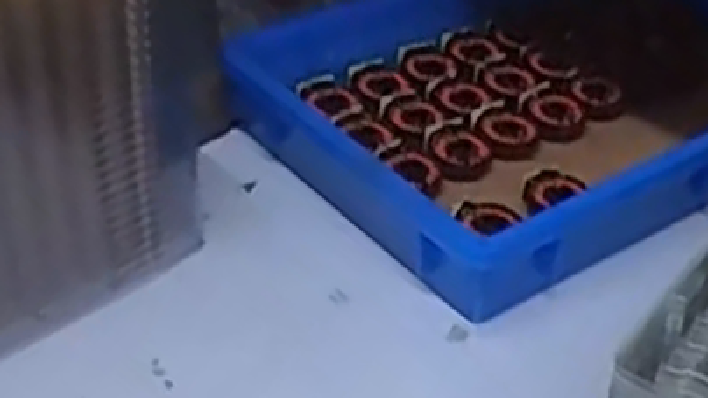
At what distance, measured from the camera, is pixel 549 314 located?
0.63 metres

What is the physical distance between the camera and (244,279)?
0.67m

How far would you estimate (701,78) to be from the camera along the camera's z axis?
0.82 meters

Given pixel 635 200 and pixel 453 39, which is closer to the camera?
pixel 635 200

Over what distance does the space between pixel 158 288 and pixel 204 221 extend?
6.0cm

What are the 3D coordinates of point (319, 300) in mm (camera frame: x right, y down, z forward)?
(-18, 55, 655)

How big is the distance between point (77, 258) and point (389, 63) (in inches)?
10.66

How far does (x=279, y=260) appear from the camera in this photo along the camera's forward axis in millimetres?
685

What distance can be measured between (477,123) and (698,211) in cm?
15.2

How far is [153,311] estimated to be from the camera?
645 mm

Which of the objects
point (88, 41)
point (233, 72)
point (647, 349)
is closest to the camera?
point (647, 349)

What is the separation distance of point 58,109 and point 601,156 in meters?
0.33

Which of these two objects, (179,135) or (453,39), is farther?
(453,39)

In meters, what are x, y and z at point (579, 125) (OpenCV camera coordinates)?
(0.145, -0.048, 0.772)

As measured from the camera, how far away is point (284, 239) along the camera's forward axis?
0.70 m

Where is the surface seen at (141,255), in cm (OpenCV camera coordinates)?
(-11.4, 3.1, 67.7)

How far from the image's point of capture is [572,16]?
2.829 ft

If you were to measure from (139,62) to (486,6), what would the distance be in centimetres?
32.7

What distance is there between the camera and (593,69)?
816mm

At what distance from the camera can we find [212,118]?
2.503 ft

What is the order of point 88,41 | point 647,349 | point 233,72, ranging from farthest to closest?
point 233,72 > point 88,41 > point 647,349

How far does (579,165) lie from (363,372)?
226 mm

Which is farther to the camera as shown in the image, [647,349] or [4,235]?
[4,235]
